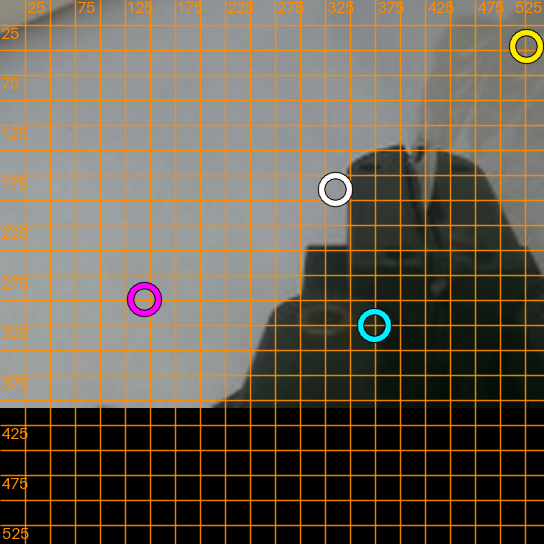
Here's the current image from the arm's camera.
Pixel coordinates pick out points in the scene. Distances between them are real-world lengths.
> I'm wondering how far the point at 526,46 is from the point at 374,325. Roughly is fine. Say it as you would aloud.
Thirteen centimetres
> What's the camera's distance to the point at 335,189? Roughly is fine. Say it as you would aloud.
Seventeen centimetres
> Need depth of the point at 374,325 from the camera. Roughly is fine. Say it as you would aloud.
Seven centimetres
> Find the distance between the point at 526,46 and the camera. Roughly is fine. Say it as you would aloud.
Eighteen centimetres
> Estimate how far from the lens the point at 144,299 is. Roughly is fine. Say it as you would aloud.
Seventeen centimetres
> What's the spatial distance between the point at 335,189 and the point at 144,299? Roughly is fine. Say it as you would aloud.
Five centimetres
